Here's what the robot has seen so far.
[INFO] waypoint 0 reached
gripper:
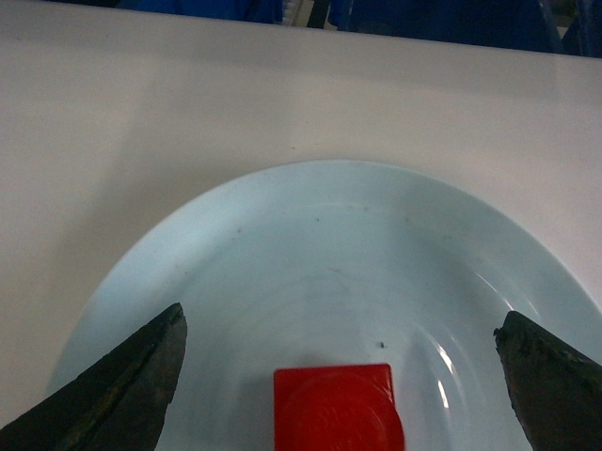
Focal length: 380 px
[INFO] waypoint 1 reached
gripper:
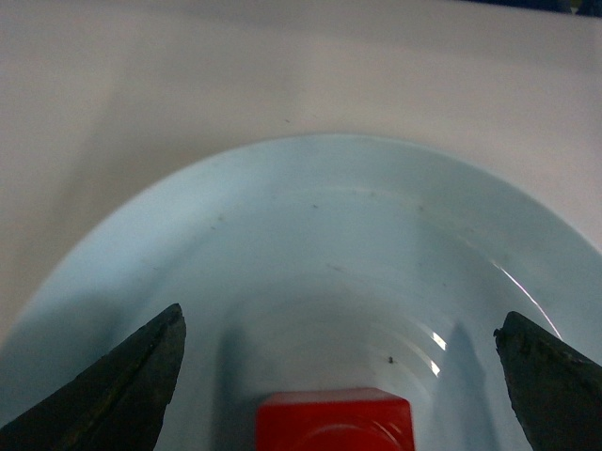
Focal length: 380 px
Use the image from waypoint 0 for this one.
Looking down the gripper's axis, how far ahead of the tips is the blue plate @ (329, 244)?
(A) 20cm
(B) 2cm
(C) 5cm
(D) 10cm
(C)
